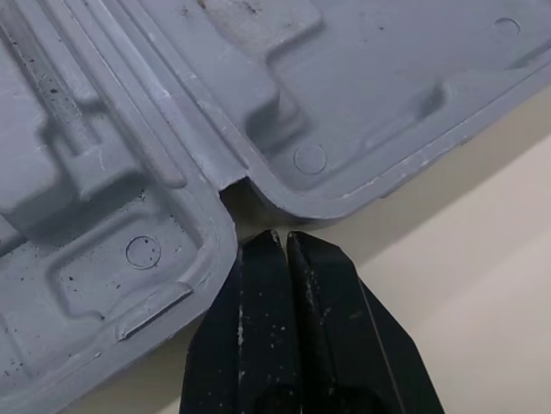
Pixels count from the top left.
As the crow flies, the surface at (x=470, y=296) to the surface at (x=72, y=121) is 4.2 inches.
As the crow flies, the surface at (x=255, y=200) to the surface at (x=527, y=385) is 3.1 inches.
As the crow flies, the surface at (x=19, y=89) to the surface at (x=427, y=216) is 4.1 inches.
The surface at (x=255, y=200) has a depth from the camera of 4.2 inches.
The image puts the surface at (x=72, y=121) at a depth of 3.9 inches.
